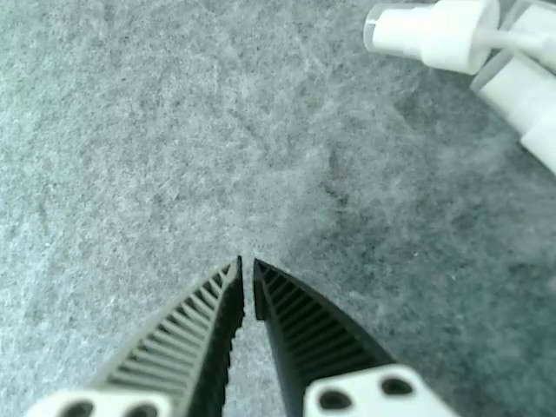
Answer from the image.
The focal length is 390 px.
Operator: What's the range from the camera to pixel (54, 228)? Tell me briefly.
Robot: 7.4 in, roughly.
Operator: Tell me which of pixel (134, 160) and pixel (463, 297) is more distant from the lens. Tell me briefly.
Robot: Pixel (134, 160) is deeper.
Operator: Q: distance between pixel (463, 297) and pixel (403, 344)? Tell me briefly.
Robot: About 1.1 in, straight-line.
